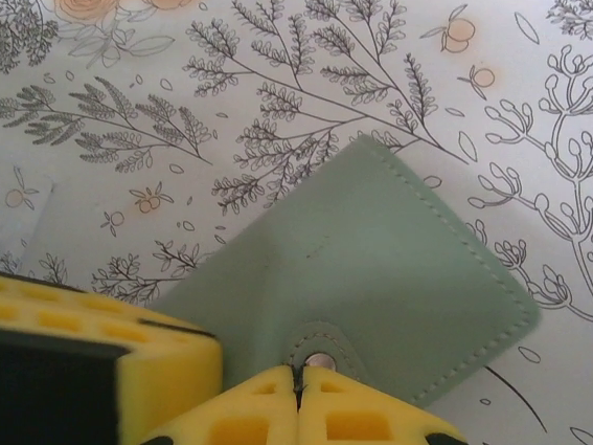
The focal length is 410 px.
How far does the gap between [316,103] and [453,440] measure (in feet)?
0.400

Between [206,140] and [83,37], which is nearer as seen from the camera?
[206,140]

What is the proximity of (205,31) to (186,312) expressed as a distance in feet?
0.372

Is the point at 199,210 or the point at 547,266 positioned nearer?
the point at 547,266

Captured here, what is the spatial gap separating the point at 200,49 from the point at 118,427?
147 mm

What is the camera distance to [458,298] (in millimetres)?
116

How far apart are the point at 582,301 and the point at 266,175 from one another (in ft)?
0.362

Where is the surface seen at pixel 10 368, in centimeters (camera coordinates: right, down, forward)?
(-4.0, 2.0, 5.6)

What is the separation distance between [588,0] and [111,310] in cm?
18.0

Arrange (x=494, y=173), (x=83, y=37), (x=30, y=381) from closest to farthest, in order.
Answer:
(x=30, y=381) → (x=494, y=173) → (x=83, y=37)

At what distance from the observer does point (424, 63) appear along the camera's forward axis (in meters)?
0.148

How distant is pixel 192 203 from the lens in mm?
155

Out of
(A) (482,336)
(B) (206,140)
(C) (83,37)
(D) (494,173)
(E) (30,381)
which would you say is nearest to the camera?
(E) (30,381)

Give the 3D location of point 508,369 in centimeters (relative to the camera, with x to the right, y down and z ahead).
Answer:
(6.5, 4.5, 12.4)

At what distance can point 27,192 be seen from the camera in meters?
0.170

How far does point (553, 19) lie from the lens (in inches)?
5.61

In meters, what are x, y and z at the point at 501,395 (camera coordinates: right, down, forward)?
(0.063, 0.053, 0.123)

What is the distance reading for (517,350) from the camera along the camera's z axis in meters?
0.125

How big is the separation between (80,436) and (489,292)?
105 millimetres

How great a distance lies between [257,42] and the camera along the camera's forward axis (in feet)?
0.534

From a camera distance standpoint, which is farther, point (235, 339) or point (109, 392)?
point (235, 339)

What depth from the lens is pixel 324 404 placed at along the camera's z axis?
0.234 ft

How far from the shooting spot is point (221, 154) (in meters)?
0.156
